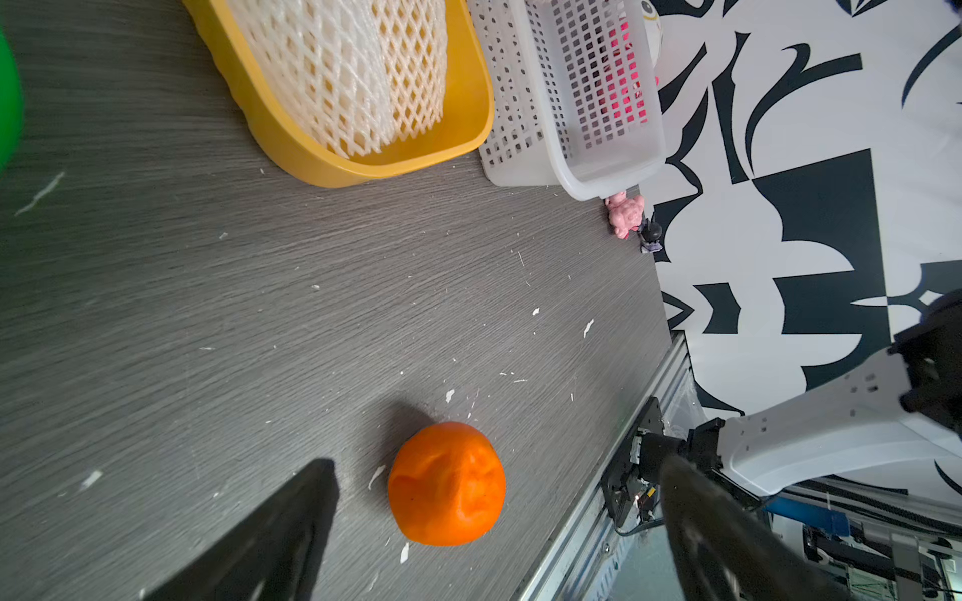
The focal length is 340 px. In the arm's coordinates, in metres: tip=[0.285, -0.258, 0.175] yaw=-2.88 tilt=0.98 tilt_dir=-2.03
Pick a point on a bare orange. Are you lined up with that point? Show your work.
Bare orange: pixel (446, 481)
Spot straight below the gripper: (308, 417)
Offset right in the picture ≈ 0.064 m
Offset up in the picture ≈ -0.036 m
Picture right, in the arm's axes = (cos(yaw), sin(yaw)) = (cos(-2.88), sin(-2.88)) = (-0.966, -0.259)
Picture up, in the arm's axes = (-sin(yaw), cos(yaw)) = (0.259, -0.966)
Move = offset right · picture right + offset up · picture up = 0.064 · (-0.966, -0.259) + (-0.036) · (0.259, -0.966) = (-0.071, 0.018) m
New position = tip + move = (0.285, -0.258) + (-0.071, 0.018) = (0.214, -0.240) m
Length of the move = √((-0.071)² + 0.018²) = 0.073 m
Lined up (within 0.02 m)? 0.073 ≥ 0.02, so no
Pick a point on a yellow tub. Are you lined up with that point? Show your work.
Yellow tub: pixel (459, 134)
Spot straight below the gripper: (308, 417)
Offset right in the picture ≈ 0.064 m
Offset up in the picture ≈ 0.182 m
Picture right, in the arm's axes = (cos(yaw), sin(yaw)) = (cos(-2.88), sin(-2.88)) = (-0.966, -0.259)
Picture up, in the arm's axes = (-sin(yaw), cos(yaw)) = (0.259, -0.966)
Move = offset right · picture right + offset up · picture up = 0.064 · (-0.966, -0.259) + 0.182 · (0.259, -0.966) = (-0.015, -0.192) m
New position = tip + move = (0.285, -0.258) + (-0.015, -0.192) = (0.270, -0.450) m
Length of the move = √((-0.015)² + (-0.192)²) = 0.193 m
Lined up (within 0.02 m)? 0.193 ≥ 0.02, so no
